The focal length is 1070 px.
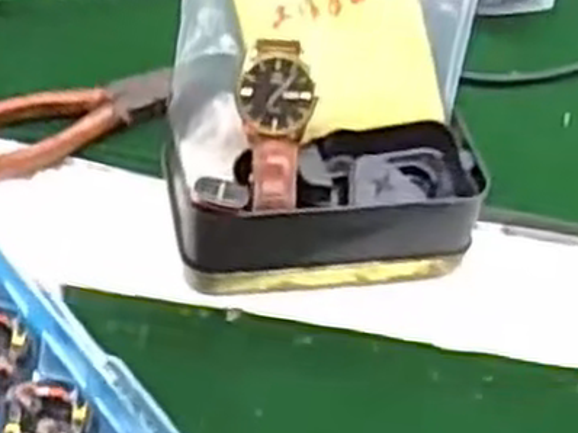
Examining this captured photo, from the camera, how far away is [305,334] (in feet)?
1.594

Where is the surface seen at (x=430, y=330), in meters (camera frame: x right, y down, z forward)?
(0.066, 0.053, 0.500)

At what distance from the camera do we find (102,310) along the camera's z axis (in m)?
0.477

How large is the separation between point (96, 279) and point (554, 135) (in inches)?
10.91

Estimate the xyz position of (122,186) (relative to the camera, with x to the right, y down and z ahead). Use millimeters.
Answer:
(-85, -15, 543)

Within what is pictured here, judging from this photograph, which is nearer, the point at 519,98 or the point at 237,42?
the point at 237,42

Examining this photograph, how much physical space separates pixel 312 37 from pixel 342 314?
13.2cm

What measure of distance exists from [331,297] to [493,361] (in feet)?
0.255

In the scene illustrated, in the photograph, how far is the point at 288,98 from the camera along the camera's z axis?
0.491m

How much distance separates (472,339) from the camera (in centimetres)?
50.0

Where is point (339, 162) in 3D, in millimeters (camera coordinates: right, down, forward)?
(24, -26, 516)

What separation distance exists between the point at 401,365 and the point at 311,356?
0.131 ft

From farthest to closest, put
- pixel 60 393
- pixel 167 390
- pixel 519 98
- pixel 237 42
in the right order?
pixel 519 98
pixel 237 42
pixel 167 390
pixel 60 393

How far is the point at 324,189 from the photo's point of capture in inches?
19.29

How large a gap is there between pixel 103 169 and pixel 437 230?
17.5 centimetres

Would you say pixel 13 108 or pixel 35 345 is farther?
pixel 13 108

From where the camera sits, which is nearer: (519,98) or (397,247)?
(397,247)

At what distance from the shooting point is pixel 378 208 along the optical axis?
48.9 cm

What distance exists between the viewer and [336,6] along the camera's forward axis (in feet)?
1.664

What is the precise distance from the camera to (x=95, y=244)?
1.651 feet

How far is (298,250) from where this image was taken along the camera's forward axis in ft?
1.610

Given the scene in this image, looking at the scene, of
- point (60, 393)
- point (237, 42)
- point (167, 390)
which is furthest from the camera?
point (237, 42)

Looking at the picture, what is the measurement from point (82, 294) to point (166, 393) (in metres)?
0.062
